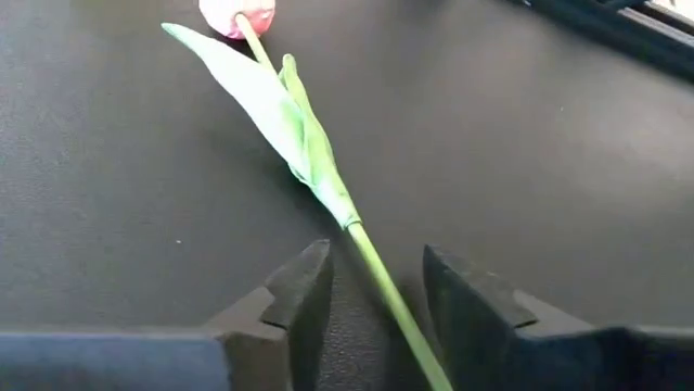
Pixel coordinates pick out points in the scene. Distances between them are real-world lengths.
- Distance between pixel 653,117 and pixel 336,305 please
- The distance is about 22.2 centimetres.
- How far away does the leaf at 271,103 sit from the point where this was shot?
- I'd estimate 11.0 centimetres.
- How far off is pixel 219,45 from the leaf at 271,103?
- About 2.8 centimetres.
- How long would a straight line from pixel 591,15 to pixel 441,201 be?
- 24.7 centimetres
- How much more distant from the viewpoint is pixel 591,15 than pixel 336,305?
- By about 17.0 centimetres.
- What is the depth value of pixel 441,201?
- 12.6 centimetres or so.
